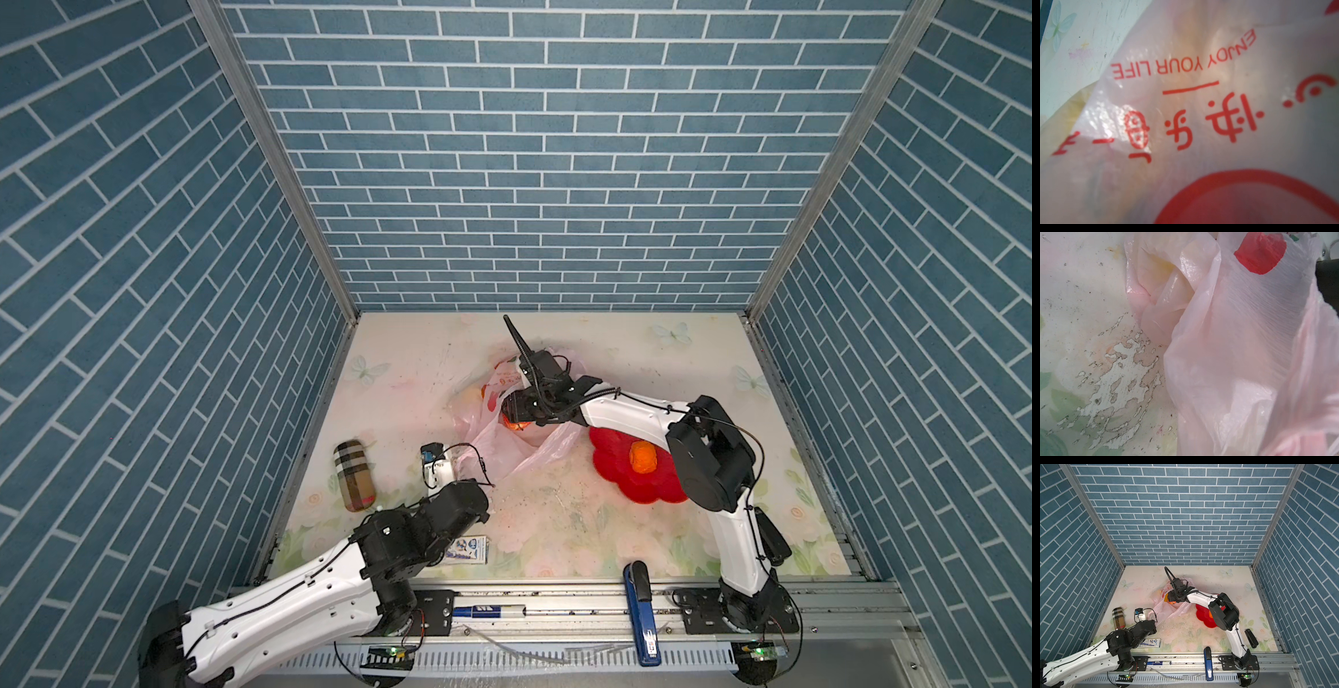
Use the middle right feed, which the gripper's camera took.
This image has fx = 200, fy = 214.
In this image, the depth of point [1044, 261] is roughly 238 mm.
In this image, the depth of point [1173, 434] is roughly 200 mm.
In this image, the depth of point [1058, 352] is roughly 200 mm.
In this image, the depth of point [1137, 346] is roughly 230 mm.
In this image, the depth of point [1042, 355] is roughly 194 mm.
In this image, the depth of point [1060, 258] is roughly 247 mm.
